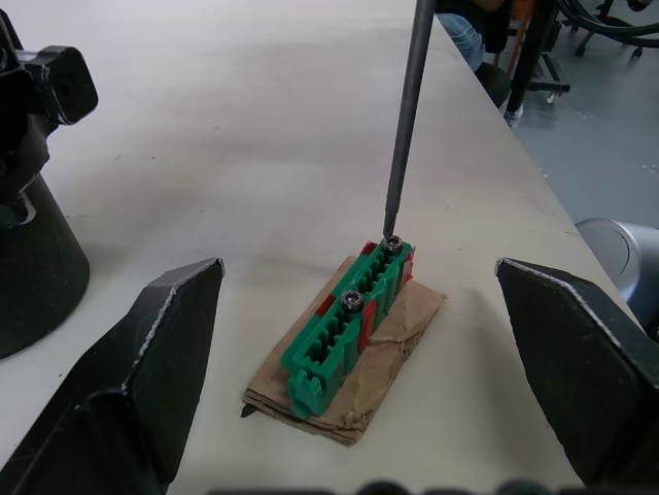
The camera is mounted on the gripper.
depth reading for the small green-topped block seen at 350,321 (inches):
3.6
camera-nearest of the point at 37,153 and the point at 206,104:
point at 37,153
distance from camera to the point at 216,360 (inches):
3.7
farther one between the point at 147,481 and the point at 193,172:
point at 193,172
range the point at 206,104 to the small green-topped block seen at 350,321 (inches):
5.7
Euclidean the point at 37,153–the point at 216,360 (inches):
2.3
